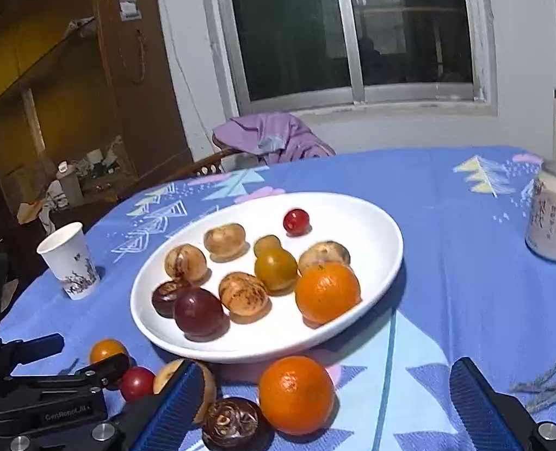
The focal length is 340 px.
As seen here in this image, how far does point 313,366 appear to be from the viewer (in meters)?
0.17

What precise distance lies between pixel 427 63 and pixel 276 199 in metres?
1.24

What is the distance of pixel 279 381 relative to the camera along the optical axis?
167 millimetres

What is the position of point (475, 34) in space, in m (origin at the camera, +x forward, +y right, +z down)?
(1.074, 0.779, -0.855)

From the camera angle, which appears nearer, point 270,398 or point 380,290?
point 270,398

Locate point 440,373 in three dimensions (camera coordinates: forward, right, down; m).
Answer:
(0.183, 0.104, 0.094)

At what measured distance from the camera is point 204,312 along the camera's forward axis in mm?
244

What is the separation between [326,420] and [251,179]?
47.8 centimetres

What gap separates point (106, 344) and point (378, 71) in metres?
1.44

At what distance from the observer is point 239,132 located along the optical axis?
3.977ft

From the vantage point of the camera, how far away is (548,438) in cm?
4.8

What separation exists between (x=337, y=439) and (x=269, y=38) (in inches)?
63.06

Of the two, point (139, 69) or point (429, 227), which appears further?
point (139, 69)

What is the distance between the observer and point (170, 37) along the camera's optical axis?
1.33 m

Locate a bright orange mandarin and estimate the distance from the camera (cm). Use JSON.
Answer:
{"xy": [295, 394], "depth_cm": 16.1}

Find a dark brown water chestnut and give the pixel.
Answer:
(236, 426)

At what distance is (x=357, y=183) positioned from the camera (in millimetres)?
490

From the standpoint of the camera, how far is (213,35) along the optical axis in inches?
52.41

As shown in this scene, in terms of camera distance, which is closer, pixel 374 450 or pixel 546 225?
pixel 374 450
